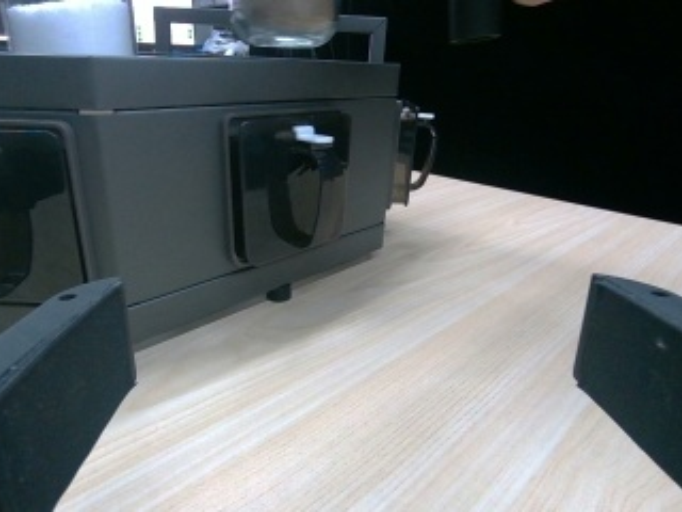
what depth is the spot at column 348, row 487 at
16 centimeters.

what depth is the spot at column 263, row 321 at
27 centimeters.

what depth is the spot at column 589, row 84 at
100 centimeters.

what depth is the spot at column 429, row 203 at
52 centimeters.

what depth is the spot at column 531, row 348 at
26 centimeters.

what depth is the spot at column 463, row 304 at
31 centimeters.

